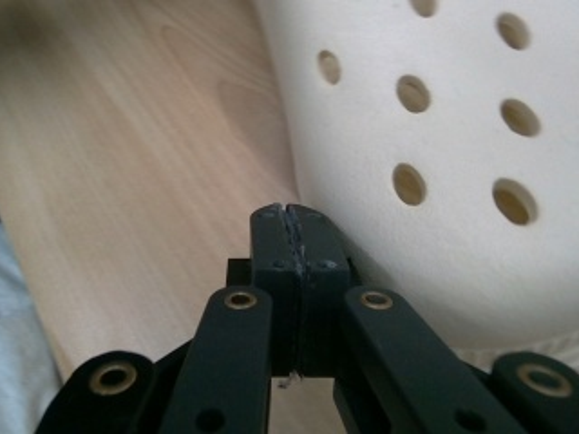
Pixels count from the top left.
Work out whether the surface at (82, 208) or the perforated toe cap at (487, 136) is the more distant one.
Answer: the surface at (82, 208)
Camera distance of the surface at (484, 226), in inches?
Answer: Roughly 3.5 in.
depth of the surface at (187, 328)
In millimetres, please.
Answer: It's 145 mm away.
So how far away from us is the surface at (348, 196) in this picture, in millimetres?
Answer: About 96 mm.
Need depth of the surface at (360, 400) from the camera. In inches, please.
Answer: 2.7 in from the camera.
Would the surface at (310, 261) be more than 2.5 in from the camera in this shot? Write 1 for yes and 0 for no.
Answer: 1
